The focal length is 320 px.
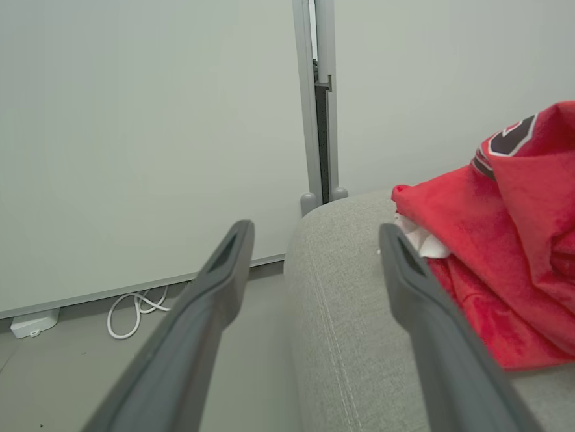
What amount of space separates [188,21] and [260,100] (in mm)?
180

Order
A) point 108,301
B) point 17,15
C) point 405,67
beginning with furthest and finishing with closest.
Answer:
point 108,301, point 405,67, point 17,15

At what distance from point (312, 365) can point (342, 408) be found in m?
0.060

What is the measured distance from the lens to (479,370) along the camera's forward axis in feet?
0.188

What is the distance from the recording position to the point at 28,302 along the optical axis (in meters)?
0.773

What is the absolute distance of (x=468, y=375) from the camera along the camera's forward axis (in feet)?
0.187

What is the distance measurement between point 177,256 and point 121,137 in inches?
11.50

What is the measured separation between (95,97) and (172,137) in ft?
0.469

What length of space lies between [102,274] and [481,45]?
99.4cm

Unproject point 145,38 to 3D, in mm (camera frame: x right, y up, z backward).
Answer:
(-245, 307, -566)

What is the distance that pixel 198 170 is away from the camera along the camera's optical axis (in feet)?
2.263

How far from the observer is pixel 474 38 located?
628 mm

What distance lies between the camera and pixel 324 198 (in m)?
0.786

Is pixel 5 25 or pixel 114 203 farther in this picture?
pixel 114 203

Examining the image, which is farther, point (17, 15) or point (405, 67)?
point (405, 67)

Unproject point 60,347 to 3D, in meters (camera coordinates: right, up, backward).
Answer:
(-0.518, -0.299, -0.760)

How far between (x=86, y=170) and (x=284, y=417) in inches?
23.48

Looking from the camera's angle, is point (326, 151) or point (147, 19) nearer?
point (147, 19)

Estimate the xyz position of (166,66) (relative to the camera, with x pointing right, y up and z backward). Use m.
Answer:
(-0.217, 0.270, -0.591)

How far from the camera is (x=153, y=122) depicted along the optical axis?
63.2cm

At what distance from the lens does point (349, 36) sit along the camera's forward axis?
60.4cm

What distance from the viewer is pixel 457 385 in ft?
0.185

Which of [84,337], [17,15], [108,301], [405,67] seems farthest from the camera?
[108,301]
